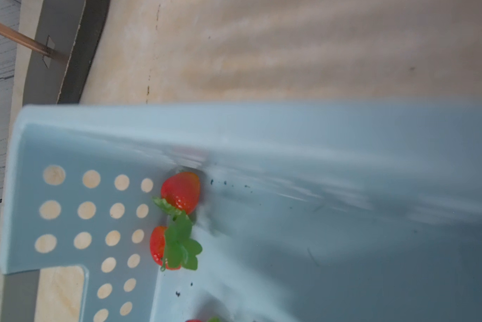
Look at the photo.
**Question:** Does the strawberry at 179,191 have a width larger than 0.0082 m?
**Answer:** Yes

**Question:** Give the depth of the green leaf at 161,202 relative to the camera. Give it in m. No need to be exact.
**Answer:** 0.13

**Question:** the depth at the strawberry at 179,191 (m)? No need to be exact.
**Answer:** 0.13

